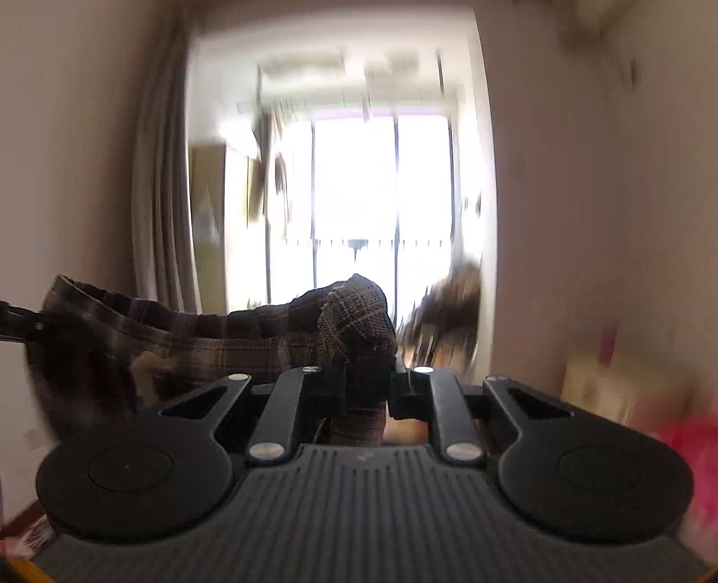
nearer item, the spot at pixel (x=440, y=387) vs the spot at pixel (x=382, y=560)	the spot at pixel (x=382, y=560)
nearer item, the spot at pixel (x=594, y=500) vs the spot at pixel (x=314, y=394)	the spot at pixel (x=594, y=500)
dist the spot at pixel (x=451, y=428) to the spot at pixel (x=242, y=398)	5.4 cm
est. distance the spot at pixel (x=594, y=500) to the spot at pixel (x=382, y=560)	3.8 cm
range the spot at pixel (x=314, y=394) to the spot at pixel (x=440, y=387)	3.6 cm
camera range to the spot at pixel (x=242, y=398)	8.2 cm
